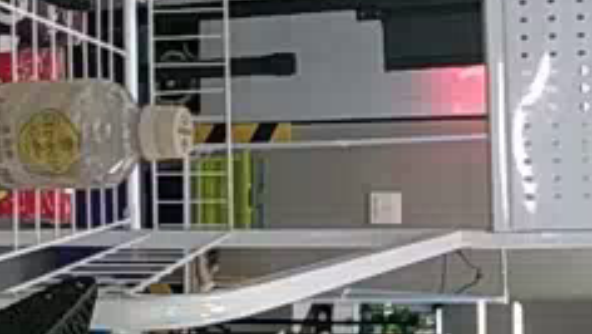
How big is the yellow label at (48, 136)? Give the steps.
Actual span ≈ 3.4 cm
Edge pixels: (48, 111), (48, 174)
Span in pixels = 174 - 111 = 63 px
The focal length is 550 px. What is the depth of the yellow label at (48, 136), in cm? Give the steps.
Distance from the camera = focal length × actual span / span in pixels = 550 × 3.4 / 63 = 29.7 cm
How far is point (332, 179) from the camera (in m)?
2.188
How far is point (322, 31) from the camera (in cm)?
228.9
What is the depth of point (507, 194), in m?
0.491
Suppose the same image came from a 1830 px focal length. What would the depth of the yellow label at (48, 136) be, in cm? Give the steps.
Distance from the camera = focal length × actual span / span in pixels = 1830 × 3.4 / 63 = 98.8 cm
